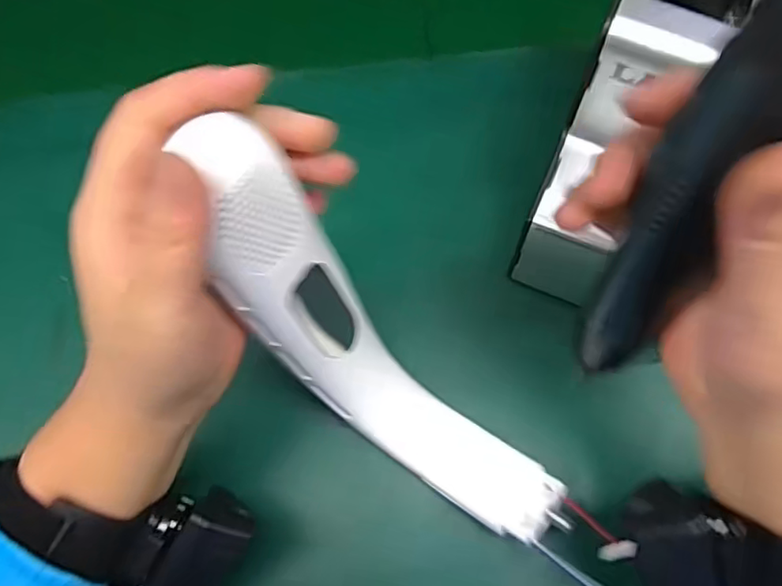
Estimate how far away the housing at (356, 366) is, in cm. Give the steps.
Edges: (179, 128), (532, 542)
Real span ≈ 24.3 cm
Apparent span = √((532 - 179)² + (542 - 128)²) = 544 px
Focal length ≈ 600 px
Depth = focal length × real span / apparent span = 600 × 24.3 / 544 = 26.8 cm
